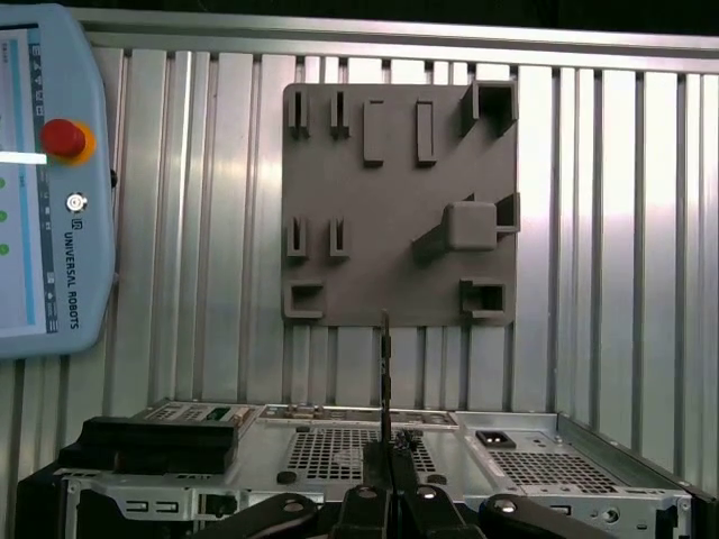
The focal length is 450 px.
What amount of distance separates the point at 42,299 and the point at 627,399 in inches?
20.17

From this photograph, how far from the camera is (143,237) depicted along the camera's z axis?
39.5 cm

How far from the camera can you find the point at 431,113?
0.39 meters

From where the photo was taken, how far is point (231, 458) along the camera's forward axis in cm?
25.5

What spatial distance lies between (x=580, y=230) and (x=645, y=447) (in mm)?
204

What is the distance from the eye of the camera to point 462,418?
1.263ft

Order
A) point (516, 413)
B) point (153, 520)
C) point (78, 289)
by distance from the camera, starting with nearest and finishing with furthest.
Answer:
point (153, 520) → point (78, 289) → point (516, 413)

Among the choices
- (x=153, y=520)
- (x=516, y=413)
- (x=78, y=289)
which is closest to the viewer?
(x=153, y=520)

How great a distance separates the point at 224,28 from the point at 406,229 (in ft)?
0.81

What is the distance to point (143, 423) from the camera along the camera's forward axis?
0.850ft

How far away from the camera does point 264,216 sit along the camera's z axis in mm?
398

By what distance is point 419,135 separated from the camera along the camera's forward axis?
0.39 meters

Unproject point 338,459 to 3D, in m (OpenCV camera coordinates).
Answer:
(-0.013, 0.112, 0.268)

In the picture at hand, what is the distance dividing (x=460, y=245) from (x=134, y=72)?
343 millimetres

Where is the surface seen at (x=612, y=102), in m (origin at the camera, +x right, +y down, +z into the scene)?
(0.236, -0.160, 0.410)

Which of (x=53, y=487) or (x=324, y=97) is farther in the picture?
(x=324, y=97)

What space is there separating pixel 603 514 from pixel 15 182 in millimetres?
478

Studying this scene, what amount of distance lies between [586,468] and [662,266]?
0.694 ft

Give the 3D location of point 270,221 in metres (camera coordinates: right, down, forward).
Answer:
(-0.080, -0.047, 0.398)

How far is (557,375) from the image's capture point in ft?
1.30

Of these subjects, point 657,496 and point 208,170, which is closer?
point 657,496

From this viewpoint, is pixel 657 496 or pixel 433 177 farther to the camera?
pixel 433 177

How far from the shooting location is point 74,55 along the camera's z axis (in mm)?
367
